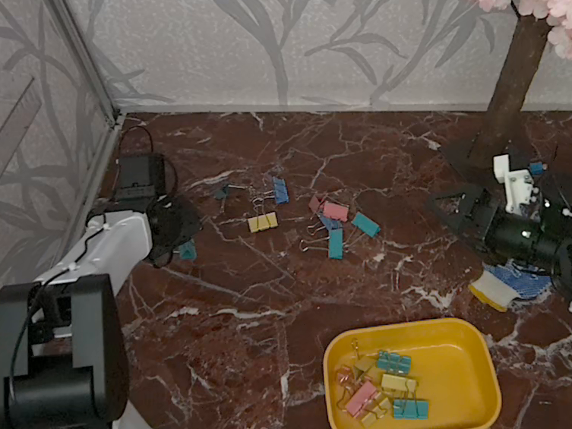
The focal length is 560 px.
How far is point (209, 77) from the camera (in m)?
1.22
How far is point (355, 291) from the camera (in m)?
0.96
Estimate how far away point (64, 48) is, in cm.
109.8
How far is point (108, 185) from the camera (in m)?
1.12
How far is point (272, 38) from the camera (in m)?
1.14
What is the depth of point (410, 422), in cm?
82.2
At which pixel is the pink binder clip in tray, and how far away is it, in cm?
(366, 391), 82.4 cm
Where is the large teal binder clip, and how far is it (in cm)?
(360, 220), 104.3 cm
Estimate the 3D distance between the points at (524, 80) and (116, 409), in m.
0.75
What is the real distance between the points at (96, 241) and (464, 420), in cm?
59.8
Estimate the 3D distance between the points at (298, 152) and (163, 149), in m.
0.28
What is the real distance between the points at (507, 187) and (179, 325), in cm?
57.1
